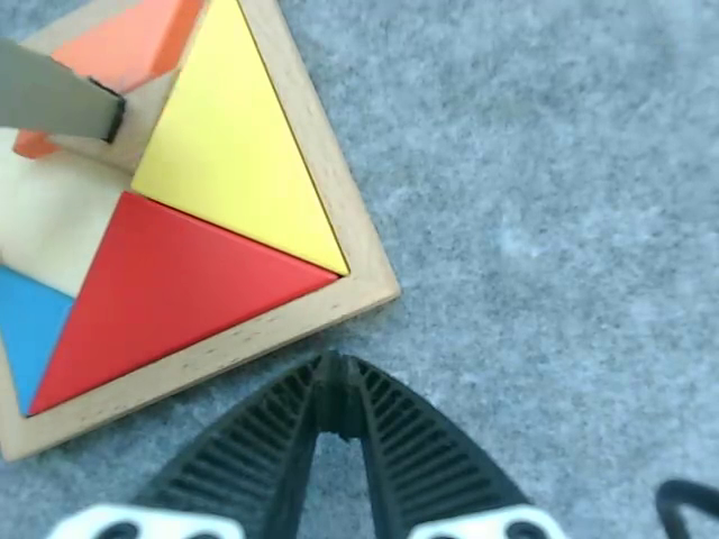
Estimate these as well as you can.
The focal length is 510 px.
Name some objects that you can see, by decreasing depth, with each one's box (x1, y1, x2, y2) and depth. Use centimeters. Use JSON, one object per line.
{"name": "cream square block", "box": [0, 128, 130, 298], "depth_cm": 15.5}
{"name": "orange puzzle block", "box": [13, 0, 203, 158], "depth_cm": 14.9}
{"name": "blue triangle block", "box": [0, 266, 73, 415], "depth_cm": 14.3}
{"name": "yellow triangle block", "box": [133, 0, 348, 275], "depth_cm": 14.1}
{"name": "red triangle block", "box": [30, 193, 338, 414], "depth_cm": 13.8}
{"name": "wooden puzzle tray", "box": [0, 0, 399, 459], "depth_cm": 13.8}

